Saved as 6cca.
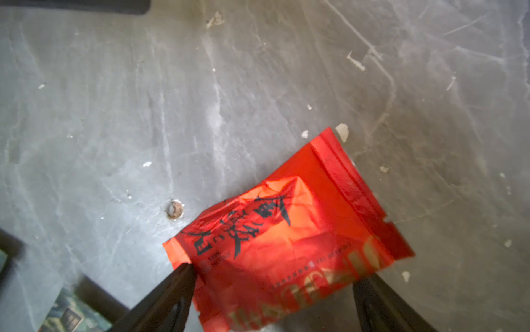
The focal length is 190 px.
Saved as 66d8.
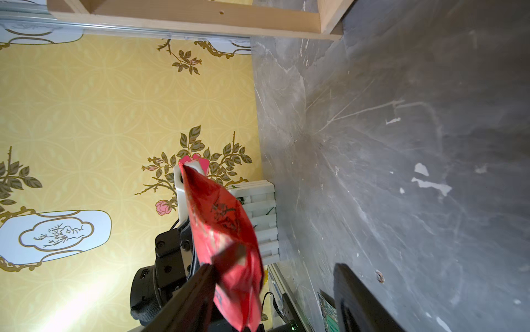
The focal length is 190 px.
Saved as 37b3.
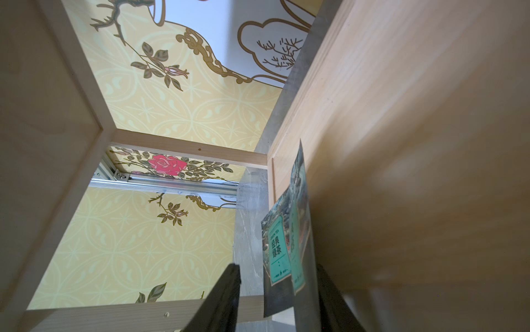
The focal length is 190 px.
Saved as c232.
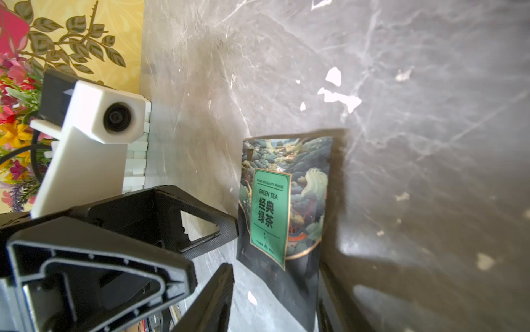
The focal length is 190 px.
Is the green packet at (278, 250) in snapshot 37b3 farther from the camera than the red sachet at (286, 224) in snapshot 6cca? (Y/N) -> Y.
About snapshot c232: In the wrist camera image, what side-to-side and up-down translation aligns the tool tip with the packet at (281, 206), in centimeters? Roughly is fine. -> Right by 1 centimeter, then up by 2 centimeters.
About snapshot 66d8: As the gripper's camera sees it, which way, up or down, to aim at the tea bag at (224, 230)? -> Up.
